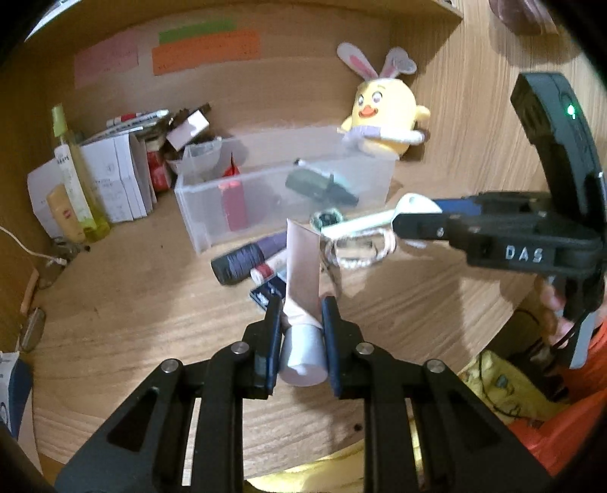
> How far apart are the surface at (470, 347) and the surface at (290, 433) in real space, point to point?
15.7 centimetres
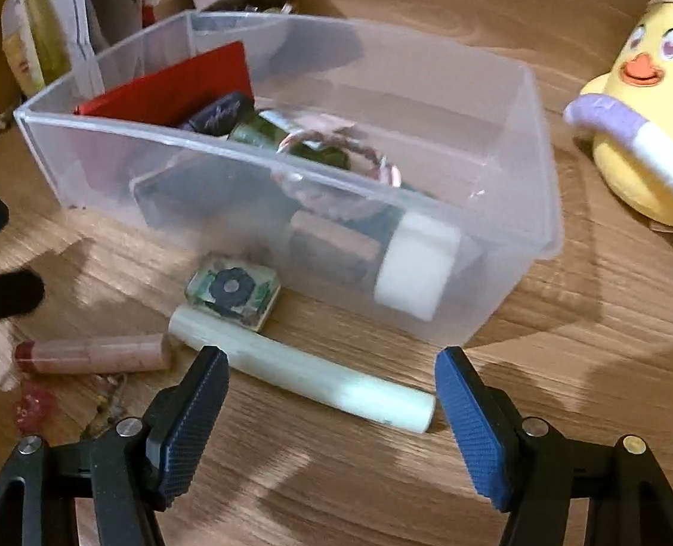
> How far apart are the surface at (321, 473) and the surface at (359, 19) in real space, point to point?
36.8 centimetres
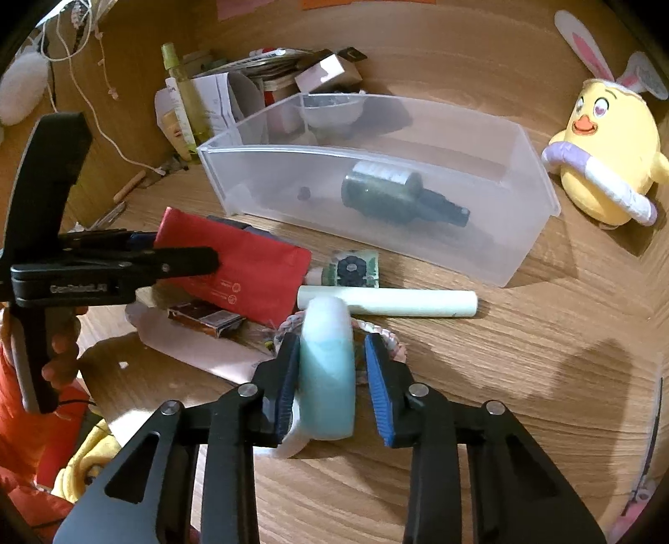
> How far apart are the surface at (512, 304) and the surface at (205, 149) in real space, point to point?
26.0 centimetres
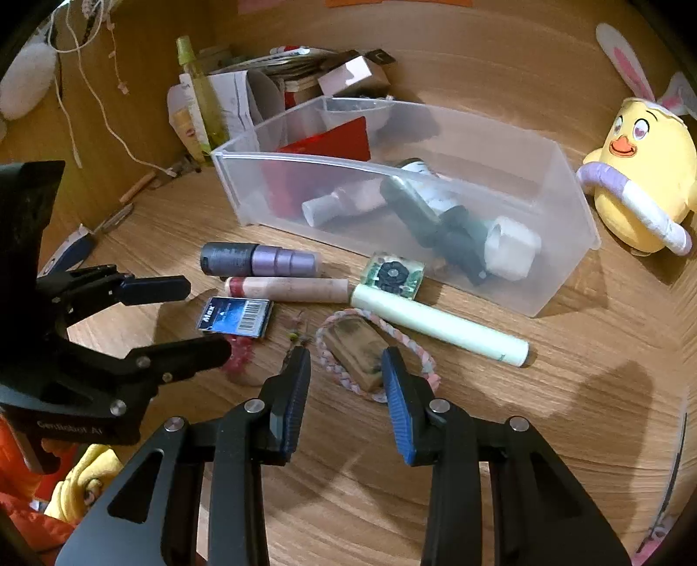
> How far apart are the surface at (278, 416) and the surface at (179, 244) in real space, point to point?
23.5 centimetres
